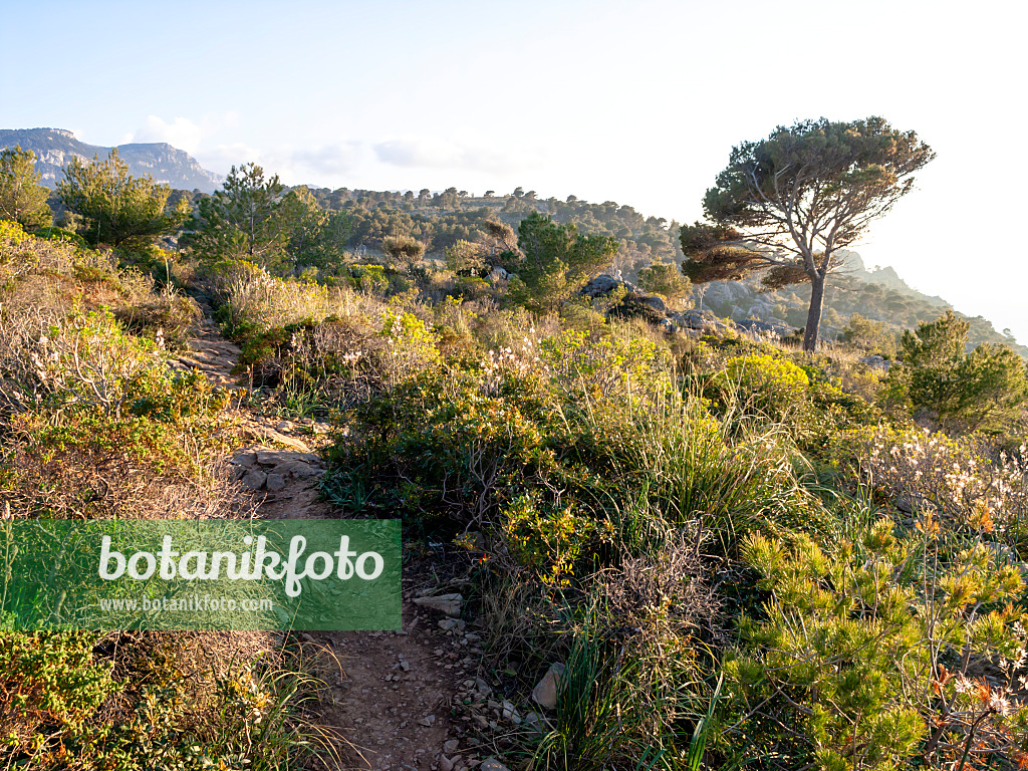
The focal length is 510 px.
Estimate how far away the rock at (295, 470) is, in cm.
384.6
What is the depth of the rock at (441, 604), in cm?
293.8
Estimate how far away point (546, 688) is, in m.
2.391
